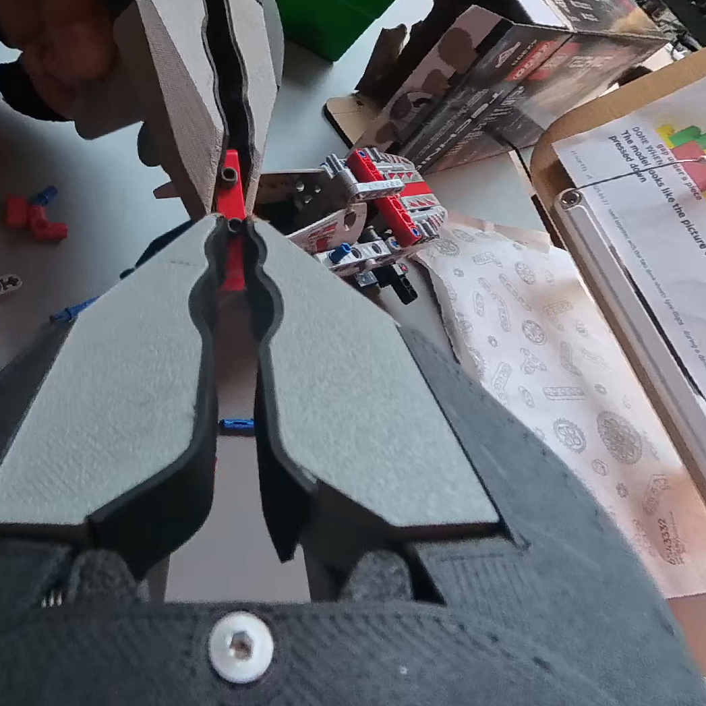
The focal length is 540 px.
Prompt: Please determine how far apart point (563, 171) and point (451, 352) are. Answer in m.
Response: ~0.161m

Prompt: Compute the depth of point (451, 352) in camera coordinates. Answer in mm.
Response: ~367mm

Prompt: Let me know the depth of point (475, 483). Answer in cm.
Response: ~7.7cm

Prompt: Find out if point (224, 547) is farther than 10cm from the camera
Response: Yes

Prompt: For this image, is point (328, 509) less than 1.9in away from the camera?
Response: No

